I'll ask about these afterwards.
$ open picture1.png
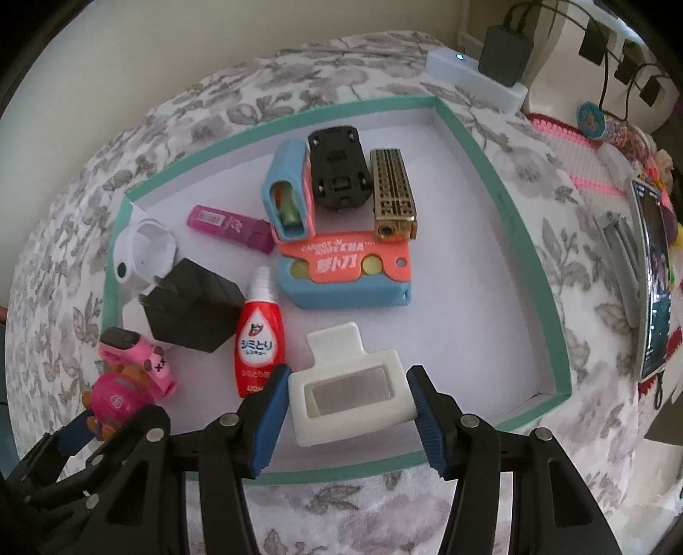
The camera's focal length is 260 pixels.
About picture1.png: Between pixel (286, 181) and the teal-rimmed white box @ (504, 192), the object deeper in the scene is the teal-rimmed white box @ (504, 192).
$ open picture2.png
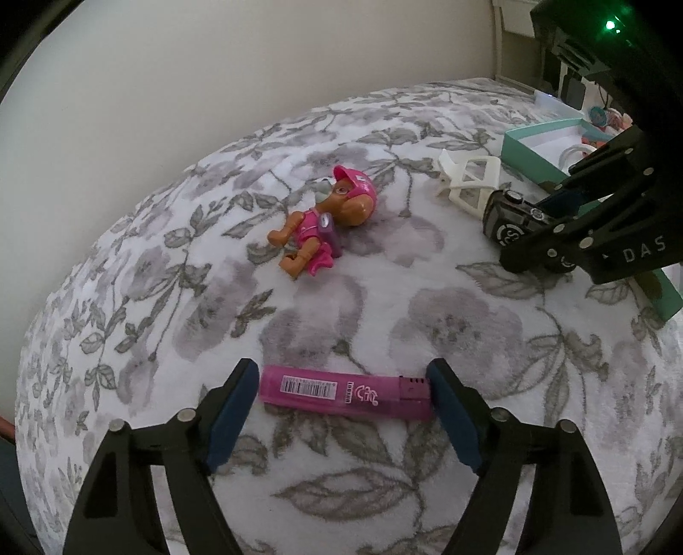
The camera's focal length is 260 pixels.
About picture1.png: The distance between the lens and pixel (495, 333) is 13.5 cm.
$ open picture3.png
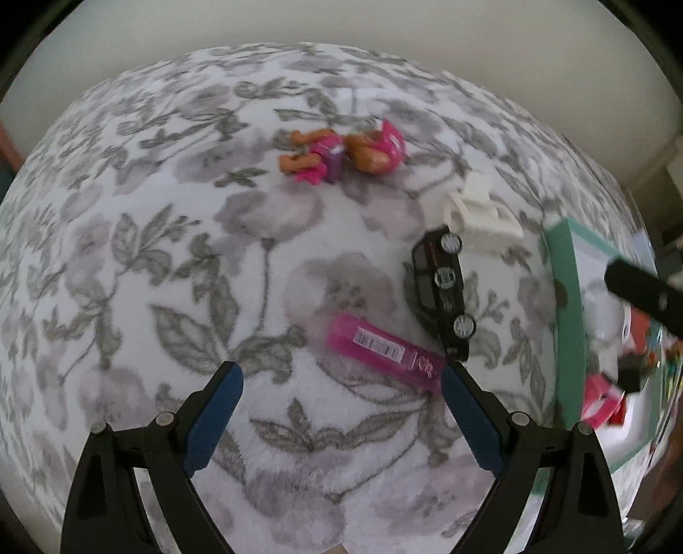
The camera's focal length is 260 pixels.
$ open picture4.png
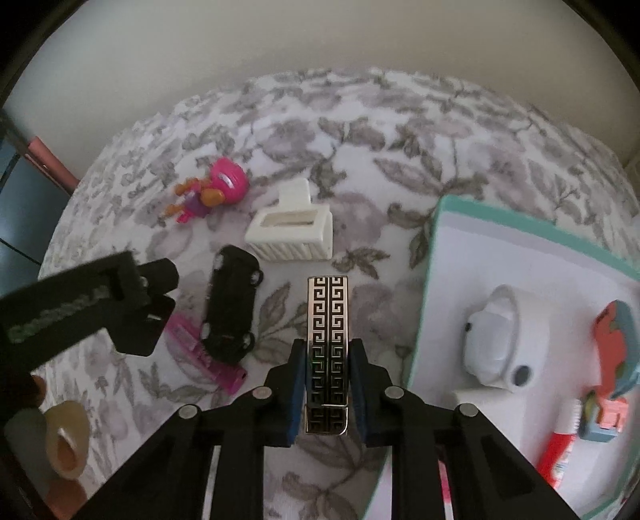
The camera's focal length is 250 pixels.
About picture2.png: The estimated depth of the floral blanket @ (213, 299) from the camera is 16.4 cm.
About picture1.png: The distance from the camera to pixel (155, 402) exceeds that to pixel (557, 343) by 3.6 cm.
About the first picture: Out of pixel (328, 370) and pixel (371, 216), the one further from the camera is pixel (371, 216).
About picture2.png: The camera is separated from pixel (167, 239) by 21.9 cm.
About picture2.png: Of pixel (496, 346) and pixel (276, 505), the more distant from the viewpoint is pixel (496, 346).
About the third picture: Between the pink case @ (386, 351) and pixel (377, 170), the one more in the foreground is the pink case @ (386, 351).
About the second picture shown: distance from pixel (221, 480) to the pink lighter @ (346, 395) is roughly 8.4 cm
